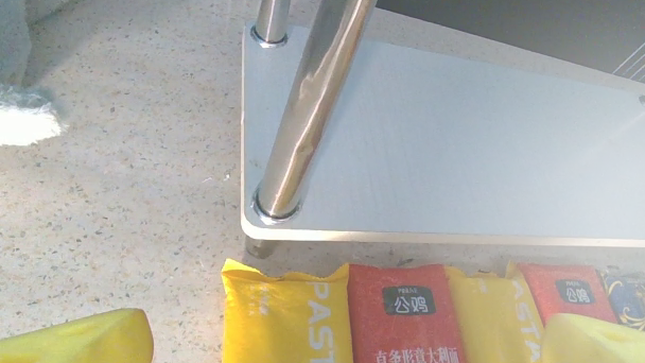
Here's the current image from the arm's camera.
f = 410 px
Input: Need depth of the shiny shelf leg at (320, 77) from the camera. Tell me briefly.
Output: 170 mm from the camera.
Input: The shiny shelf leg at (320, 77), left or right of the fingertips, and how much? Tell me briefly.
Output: That's 11 mm left.
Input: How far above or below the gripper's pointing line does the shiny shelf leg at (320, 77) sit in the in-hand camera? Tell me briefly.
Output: Target offset 34 mm up.
